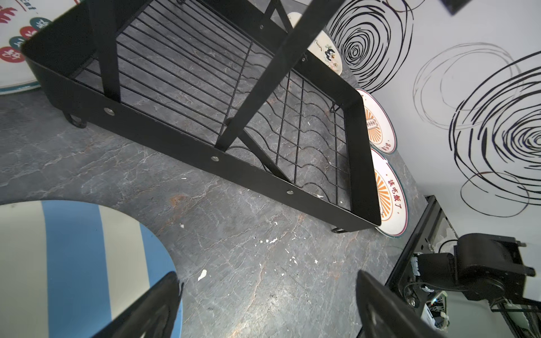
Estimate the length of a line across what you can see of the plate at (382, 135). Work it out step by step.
Real span ≈ 18.2 cm
Opposite edges: (371, 95), (386, 153)
Span in the image = sqrt((386 - 371)^2 + (153 - 95)^2) = 60 px
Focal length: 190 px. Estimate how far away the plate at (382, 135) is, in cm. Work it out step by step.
Depth = focal length * real span / span in the image = 190 * 18.2 / 60 = 57.6 cm
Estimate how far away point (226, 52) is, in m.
0.322
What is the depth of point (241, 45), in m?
0.345
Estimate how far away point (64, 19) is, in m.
0.160
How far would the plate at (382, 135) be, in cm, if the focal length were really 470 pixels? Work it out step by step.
Depth = focal length * real span / span in the image = 470 * 18.2 / 60 = 142.6 cm
